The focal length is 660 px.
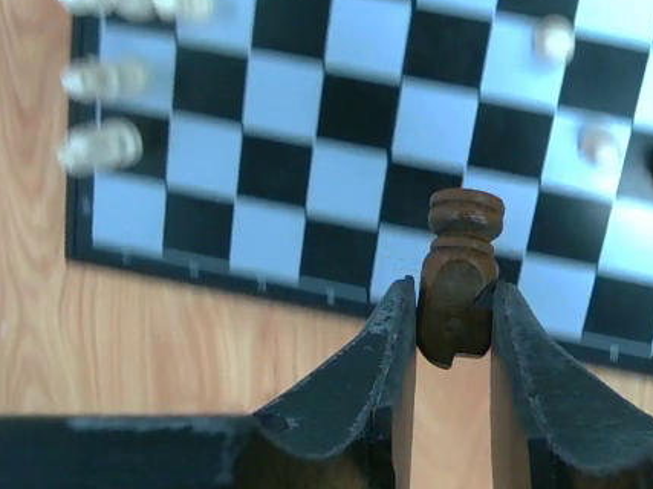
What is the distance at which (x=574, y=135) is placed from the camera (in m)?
0.254

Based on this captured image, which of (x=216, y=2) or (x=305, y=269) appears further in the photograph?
(x=305, y=269)

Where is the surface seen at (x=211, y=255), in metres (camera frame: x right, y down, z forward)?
(-0.049, 0.005, 0.313)

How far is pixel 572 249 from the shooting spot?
26.8cm

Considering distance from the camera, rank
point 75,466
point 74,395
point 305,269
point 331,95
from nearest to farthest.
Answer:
point 75,466 < point 331,95 < point 305,269 < point 74,395

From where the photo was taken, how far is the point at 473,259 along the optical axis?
0.452 feet

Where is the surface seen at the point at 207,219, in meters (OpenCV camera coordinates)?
(-0.050, -0.011, 0.308)

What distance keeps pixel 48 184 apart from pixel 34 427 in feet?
1.073

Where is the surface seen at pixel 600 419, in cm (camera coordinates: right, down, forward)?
(3.1, 2.0, 7.1)

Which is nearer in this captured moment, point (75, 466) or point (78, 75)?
point (75, 466)

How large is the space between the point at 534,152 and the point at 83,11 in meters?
0.196

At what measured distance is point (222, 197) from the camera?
11.95 inches

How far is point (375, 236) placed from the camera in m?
0.290

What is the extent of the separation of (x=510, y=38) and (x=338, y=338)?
0.530ft

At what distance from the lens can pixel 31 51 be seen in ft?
1.070

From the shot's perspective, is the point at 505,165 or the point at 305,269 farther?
the point at 305,269

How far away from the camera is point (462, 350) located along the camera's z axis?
0.135 metres

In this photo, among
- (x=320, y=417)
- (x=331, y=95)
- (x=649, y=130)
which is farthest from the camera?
(x=331, y=95)

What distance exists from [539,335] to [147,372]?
28.7 cm

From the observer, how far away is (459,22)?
10.01 inches

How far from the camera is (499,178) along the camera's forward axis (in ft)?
0.878

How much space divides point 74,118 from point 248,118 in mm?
78

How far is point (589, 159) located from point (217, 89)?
6.21 inches
